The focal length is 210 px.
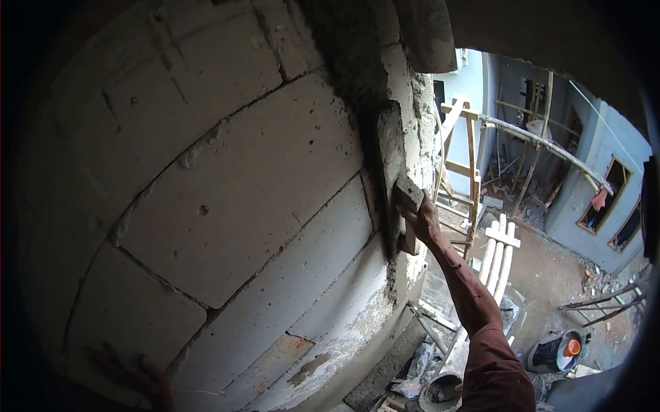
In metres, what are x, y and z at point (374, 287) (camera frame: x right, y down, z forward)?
(0.140, 0.281, 0.715)

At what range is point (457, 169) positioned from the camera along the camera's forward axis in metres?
1.689

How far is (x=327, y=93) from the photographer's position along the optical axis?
27.2 centimetres

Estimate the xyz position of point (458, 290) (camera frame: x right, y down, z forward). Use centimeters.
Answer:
(25.4, 16.9, 36.2)

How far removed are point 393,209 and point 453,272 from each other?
19.6 cm

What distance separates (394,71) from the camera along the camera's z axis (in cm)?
35.8

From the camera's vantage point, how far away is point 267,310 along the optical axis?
0.349 meters

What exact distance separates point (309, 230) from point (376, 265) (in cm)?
36.3

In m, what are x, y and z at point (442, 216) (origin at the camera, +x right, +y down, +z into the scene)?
(1.938, 0.123, 3.501)

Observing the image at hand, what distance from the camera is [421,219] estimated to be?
431 millimetres

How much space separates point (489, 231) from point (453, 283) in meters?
1.459

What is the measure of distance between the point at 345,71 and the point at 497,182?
538.2cm

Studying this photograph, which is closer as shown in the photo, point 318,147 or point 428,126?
point 318,147

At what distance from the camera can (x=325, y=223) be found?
37.8cm

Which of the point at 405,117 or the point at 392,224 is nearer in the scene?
the point at 405,117

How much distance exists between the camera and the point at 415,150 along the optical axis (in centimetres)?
53.4

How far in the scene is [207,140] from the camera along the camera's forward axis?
0.183 metres

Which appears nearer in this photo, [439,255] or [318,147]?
[318,147]

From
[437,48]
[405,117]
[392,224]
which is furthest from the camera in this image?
[392,224]

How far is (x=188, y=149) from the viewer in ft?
0.569

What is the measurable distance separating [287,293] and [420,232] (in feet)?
0.994

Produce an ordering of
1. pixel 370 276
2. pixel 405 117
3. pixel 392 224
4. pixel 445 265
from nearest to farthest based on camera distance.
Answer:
pixel 445 265 → pixel 405 117 → pixel 392 224 → pixel 370 276

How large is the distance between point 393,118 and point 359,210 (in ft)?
0.649
